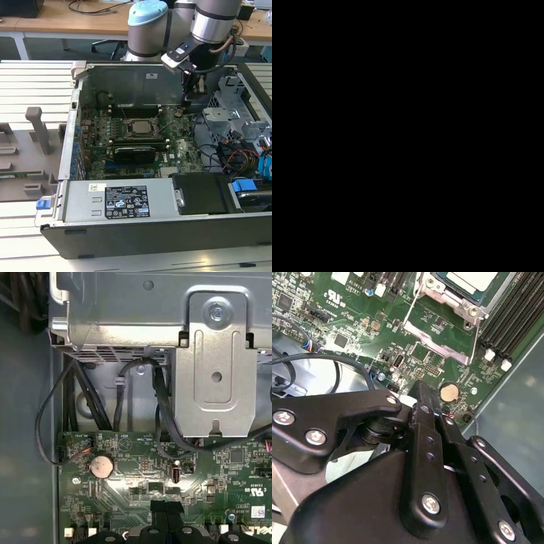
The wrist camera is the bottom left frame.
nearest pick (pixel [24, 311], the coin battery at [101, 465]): pixel [24, 311]
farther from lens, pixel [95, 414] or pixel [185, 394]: pixel [95, 414]
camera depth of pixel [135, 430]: 255 mm
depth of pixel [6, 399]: 154 mm
